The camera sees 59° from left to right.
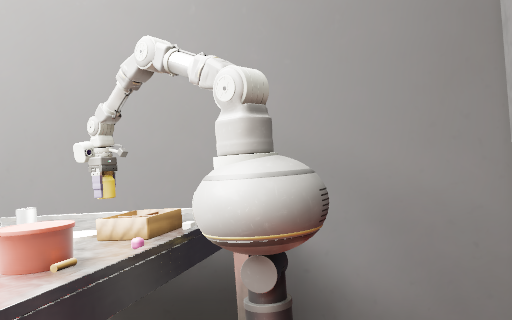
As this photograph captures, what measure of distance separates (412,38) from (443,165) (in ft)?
1.66

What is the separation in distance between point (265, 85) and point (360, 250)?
3.137 feet

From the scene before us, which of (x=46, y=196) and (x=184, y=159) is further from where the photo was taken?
(x=46, y=196)

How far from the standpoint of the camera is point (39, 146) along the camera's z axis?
218.2 cm

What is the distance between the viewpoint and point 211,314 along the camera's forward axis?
1.97 m

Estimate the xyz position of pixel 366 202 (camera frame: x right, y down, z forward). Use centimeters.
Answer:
(44.1, 17.0, 179.8)

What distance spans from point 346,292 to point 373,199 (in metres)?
0.39

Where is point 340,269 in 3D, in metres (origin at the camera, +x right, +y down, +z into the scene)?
(0.343, 0.444, 1.826)

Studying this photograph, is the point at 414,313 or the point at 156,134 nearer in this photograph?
the point at 414,313

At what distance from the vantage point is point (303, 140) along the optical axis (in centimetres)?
185.9

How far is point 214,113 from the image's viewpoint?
6.417 ft

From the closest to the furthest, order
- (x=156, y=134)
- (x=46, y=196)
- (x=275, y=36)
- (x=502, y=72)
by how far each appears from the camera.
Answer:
(x=502, y=72)
(x=275, y=36)
(x=156, y=134)
(x=46, y=196)

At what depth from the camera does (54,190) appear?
216.3cm

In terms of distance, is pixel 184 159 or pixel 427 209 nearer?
pixel 427 209

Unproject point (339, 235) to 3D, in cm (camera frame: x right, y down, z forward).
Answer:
(33.9, 30.6, 182.6)

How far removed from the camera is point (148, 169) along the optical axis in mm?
2037

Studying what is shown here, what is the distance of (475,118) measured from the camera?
1695 mm

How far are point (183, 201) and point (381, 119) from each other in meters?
0.91

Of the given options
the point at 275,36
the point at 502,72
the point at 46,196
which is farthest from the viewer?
the point at 46,196

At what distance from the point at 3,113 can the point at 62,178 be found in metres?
0.47

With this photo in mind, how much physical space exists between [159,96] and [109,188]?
65.7 centimetres

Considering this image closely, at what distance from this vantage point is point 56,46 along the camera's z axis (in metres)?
2.15

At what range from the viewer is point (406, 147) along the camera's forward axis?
1758 millimetres
